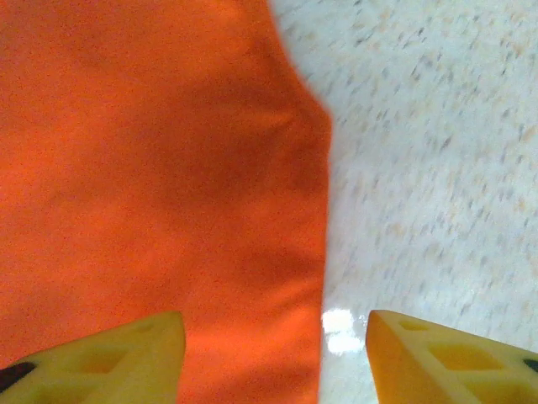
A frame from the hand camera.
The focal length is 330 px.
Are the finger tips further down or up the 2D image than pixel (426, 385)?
Up
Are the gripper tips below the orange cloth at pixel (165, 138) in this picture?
Yes
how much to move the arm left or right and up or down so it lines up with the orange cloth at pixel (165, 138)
0.047 m to the left, then 0.035 m up
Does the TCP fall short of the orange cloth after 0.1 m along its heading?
No
